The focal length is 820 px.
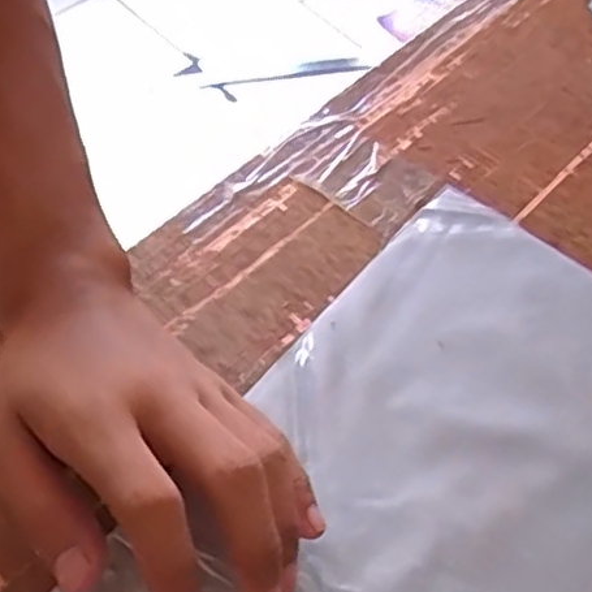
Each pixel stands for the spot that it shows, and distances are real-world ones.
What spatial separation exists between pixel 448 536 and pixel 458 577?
0.62 inches

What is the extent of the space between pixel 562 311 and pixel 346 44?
1.863 metres

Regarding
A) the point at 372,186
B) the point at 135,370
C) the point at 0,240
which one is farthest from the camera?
the point at 372,186

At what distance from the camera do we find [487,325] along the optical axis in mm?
371

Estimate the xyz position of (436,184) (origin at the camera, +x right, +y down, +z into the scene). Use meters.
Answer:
(0.072, -0.057, 0.421)

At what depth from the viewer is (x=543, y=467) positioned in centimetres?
33.0

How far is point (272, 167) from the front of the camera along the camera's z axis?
0.429m

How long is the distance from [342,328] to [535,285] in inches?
3.85

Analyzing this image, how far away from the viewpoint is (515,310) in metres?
0.379

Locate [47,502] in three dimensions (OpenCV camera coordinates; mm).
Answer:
(-82, 68, 274)

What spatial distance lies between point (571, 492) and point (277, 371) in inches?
5.23

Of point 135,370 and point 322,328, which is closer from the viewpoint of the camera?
point 135,370

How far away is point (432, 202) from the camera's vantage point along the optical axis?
0.411 m

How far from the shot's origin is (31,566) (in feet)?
1.021

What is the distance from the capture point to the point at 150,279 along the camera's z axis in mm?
389

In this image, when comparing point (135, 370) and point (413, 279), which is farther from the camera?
point (413, 279)

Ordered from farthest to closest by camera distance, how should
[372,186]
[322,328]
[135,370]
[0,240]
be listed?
[372,186] > [322,328] > [0,240] > [135,370]

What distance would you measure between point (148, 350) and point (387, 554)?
0.119 metres

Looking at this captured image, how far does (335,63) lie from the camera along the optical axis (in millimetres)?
2115

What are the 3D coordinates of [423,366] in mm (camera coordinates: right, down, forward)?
(56, 31, 360)

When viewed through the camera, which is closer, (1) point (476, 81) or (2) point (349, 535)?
(2) point (349, 535)

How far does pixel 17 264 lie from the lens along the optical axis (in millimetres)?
329

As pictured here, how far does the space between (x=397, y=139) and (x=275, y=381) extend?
16.0 centimetres
